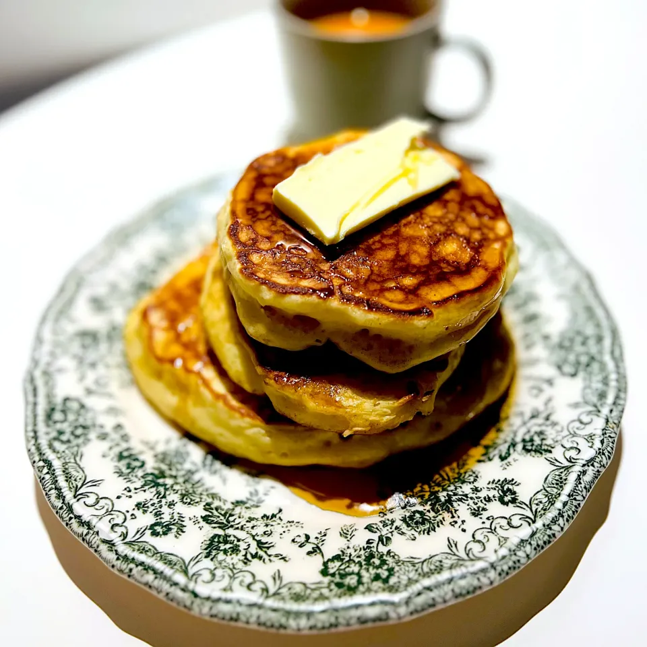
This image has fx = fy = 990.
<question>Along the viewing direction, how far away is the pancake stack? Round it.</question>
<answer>Approx. 0.30 m.</answer>
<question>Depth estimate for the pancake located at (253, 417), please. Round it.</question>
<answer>Approx. 0.32 m.</answer>
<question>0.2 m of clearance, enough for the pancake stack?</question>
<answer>Yep.</answer>
